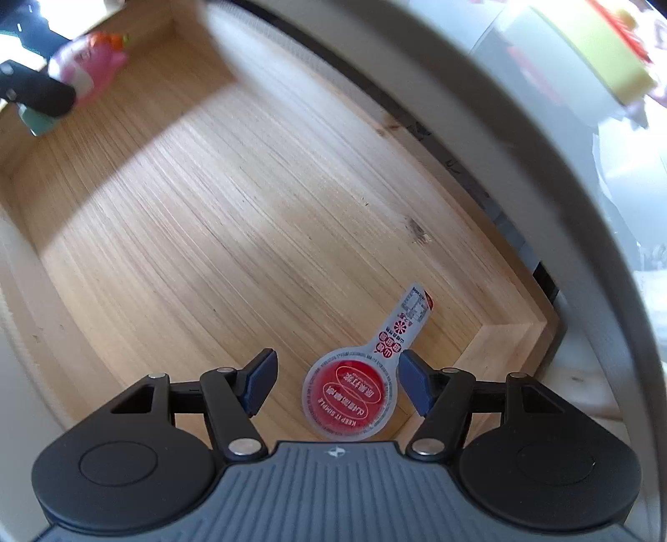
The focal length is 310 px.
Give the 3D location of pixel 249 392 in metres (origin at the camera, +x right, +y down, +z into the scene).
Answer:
(-0.030, 0.031, 0.095)

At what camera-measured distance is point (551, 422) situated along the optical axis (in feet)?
0.195

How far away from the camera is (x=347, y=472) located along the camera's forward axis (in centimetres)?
5.3

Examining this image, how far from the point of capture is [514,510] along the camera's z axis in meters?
0.038

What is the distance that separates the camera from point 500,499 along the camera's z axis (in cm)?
4.1

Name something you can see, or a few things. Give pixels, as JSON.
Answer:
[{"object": "flat red sauce packet", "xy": [348, 394]}]

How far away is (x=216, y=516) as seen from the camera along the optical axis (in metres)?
0.039

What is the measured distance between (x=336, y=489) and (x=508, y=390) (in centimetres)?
5.9

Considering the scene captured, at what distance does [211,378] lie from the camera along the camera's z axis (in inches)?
3.62

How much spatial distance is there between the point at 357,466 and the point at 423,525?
19mm

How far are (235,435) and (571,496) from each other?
0.234ft

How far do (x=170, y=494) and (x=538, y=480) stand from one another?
0.222ft

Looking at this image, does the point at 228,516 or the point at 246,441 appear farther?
the point at 246,441

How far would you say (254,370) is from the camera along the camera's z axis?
10.6 cm

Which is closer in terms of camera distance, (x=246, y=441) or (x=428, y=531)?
(x=428, y=531)

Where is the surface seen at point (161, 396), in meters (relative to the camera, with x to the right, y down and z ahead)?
(-0.050, 0.028, 0.074)

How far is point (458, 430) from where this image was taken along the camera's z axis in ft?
0.213
